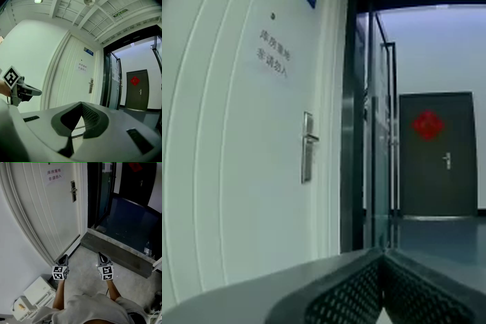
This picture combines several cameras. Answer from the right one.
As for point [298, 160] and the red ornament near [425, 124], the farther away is the red ornament near [425, 124].
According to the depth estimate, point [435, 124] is 3.5 meters from the camera.
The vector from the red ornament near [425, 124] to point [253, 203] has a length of 3.7 meters.
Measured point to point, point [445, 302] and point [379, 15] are 2.2 meters apart.
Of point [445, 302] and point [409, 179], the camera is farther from point [409, 179].
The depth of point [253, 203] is 0.7 meters.
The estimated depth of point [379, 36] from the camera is 1.7 meters.
